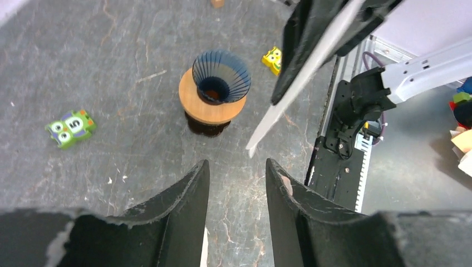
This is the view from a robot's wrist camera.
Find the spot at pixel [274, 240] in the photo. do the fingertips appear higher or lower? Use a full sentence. In the photo, the fingertips appear higher than the spot at pixel [274, 240].
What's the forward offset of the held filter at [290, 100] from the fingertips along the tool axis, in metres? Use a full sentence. The approach-axis offset between the TCP and the held filter at [290, 100] is 0.051 metres.
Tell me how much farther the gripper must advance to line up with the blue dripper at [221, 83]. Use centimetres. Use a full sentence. The gripper's remaining advance to be level with the blue dripper at [221, 83] is 26.9 centimetres.
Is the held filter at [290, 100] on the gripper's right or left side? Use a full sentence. To reach the held filter at [290, 100], the hand has to go right.
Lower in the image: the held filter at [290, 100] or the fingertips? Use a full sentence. The fingertips are lower in the image.
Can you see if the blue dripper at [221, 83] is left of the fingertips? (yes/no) yes
